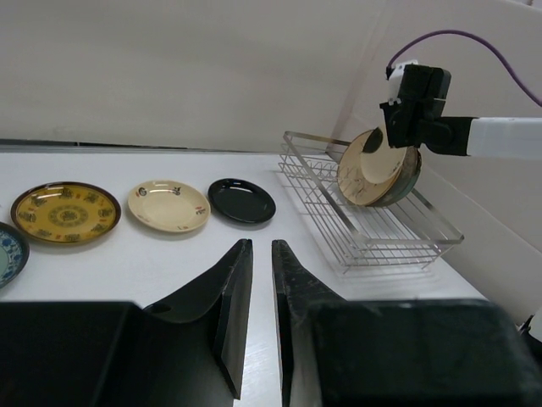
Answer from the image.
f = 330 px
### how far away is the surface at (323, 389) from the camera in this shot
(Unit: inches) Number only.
1.2

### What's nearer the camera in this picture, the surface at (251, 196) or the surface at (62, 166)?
surface at (62, 166)

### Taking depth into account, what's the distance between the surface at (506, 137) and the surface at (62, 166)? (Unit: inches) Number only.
28.7

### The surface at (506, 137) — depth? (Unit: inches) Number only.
17.4

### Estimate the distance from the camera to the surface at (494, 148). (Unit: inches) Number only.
17.8

